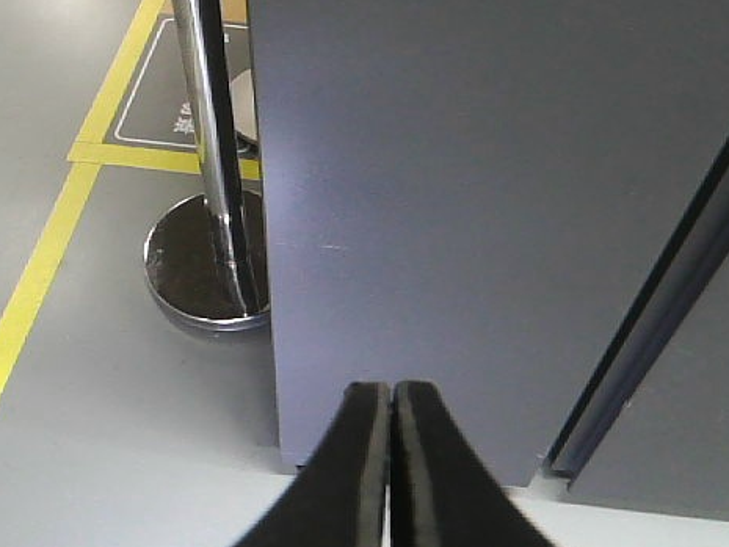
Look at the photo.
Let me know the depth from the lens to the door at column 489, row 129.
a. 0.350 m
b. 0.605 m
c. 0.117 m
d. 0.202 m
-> b
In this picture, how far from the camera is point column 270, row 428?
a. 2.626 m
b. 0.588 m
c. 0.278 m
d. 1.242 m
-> d
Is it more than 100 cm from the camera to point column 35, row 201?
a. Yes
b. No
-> a
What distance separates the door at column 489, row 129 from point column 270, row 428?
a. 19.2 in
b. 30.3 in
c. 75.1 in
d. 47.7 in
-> b
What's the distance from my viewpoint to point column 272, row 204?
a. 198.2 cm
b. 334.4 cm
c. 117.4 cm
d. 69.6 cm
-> d
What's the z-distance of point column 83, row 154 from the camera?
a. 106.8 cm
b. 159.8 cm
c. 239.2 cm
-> b
